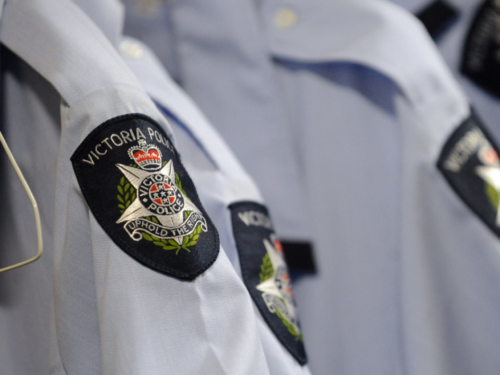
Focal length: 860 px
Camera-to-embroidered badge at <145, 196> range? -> roughly 45.0 cm
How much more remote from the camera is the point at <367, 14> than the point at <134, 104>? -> roughly 17.6 cm
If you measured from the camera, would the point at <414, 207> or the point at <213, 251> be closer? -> the point at <213, 251>
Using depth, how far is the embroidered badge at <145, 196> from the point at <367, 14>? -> roughly 25.9 cm
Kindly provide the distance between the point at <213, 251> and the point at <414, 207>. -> roughly 19.7 cm
